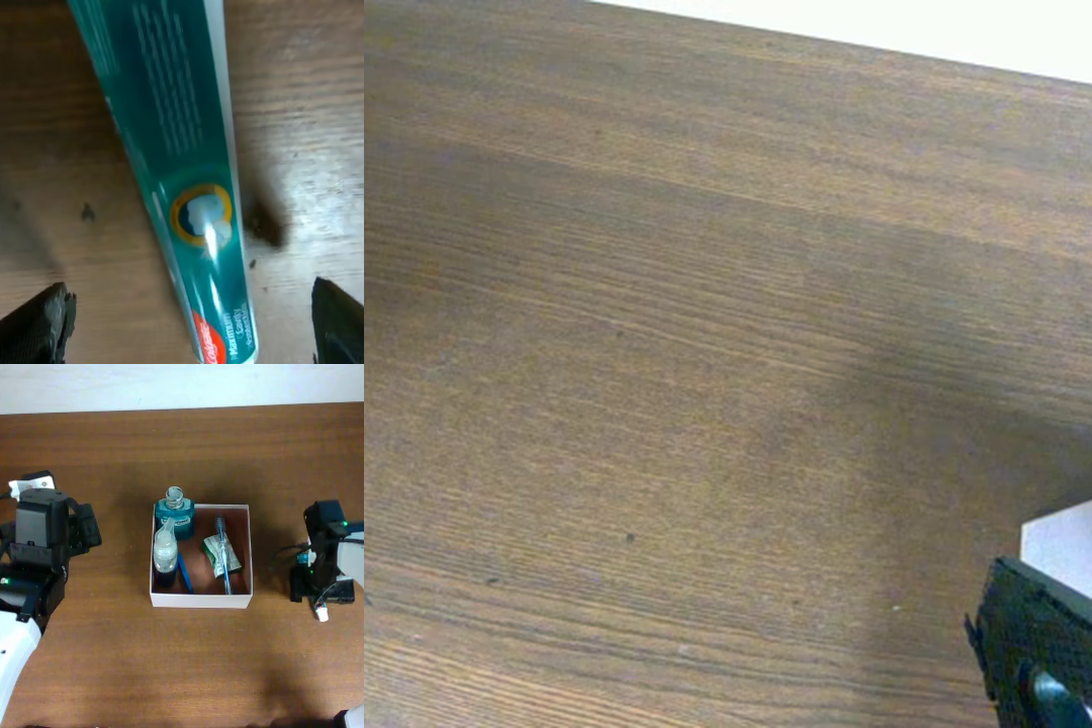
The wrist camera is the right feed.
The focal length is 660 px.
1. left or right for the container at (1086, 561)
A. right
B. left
A
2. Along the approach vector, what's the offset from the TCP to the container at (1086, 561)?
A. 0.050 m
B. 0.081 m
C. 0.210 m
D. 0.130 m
D
